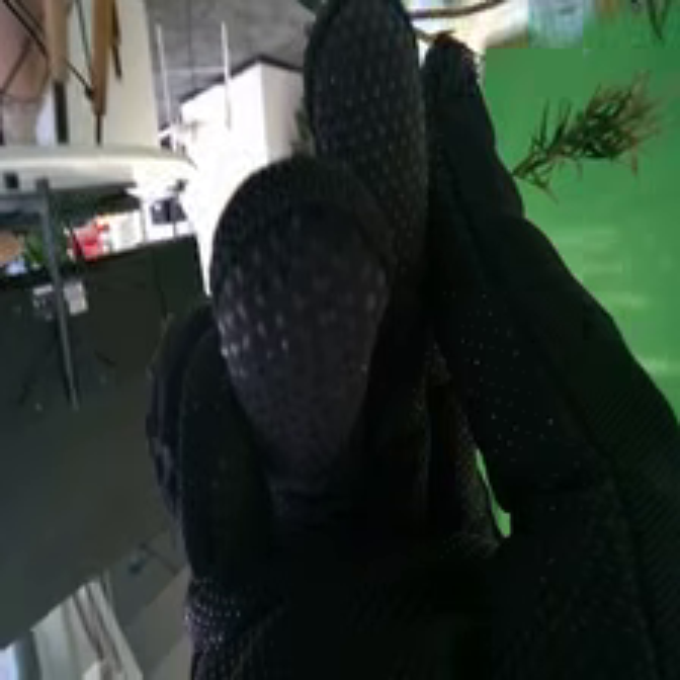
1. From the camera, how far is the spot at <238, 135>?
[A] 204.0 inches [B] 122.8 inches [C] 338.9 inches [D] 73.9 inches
B
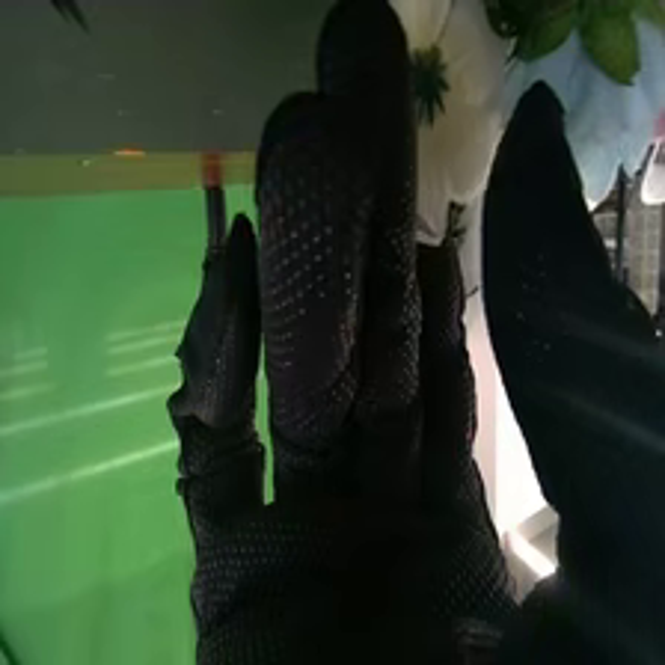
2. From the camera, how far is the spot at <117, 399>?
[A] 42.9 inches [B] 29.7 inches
A
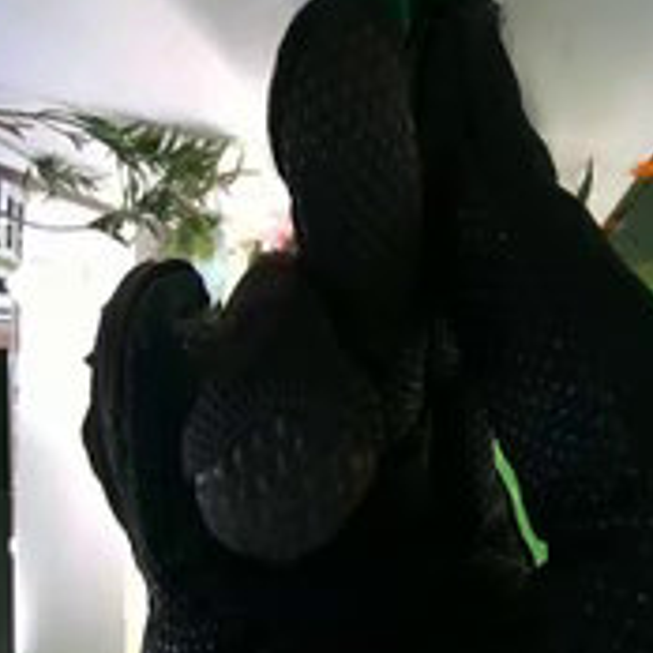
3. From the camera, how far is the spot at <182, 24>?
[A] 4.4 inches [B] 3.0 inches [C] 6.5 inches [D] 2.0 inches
A
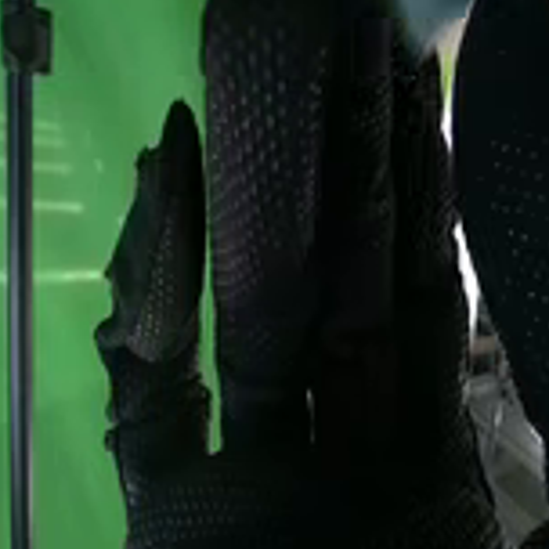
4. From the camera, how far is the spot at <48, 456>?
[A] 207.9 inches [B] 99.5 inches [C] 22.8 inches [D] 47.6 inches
D
